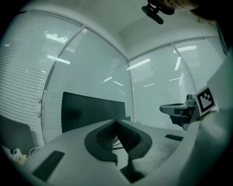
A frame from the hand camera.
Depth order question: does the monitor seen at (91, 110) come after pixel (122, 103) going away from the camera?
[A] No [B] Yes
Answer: [A]
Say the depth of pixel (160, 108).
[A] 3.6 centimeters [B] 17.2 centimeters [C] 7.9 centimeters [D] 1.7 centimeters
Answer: [B]
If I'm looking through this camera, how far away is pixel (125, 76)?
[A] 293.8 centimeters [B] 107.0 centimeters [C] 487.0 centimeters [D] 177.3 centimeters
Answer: [B]
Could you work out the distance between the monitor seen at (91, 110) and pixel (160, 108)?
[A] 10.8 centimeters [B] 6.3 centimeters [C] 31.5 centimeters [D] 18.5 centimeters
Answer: [C]
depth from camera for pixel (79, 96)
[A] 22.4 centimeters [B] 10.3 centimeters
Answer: [A]
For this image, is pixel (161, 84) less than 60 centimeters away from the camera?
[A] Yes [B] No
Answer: [B]
